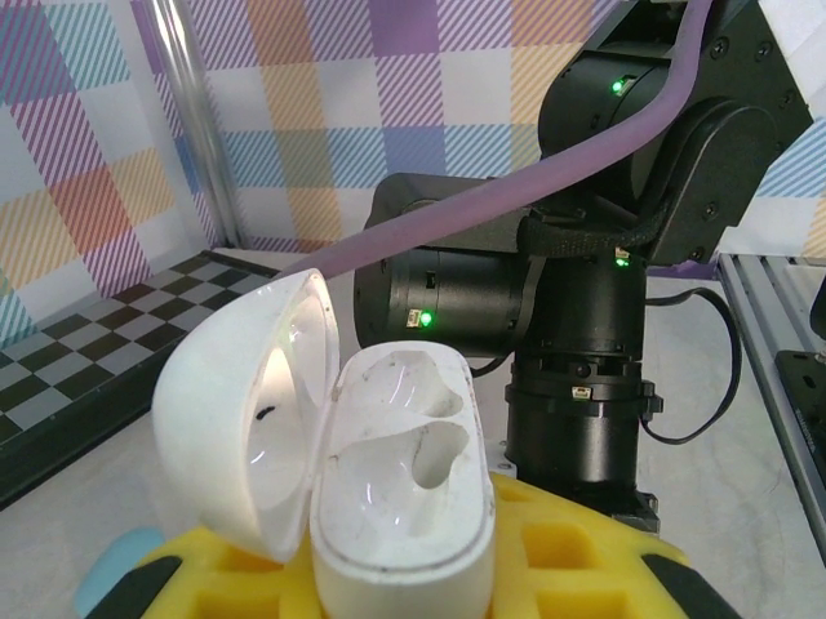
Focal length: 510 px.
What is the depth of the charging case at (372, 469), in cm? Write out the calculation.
True size ≈ 4.2 cm
Opposite edges: (189, 335), (492, 556)
Size in pixels = √((492 − 189)² + (556 − 335)²) = 375 px
Depth = focal length × true size / size in pixels = 510 × 4.2 / 375 = 5.7 cm
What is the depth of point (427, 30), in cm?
61.7
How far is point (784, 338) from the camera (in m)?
0.478
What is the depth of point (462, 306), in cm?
18.3
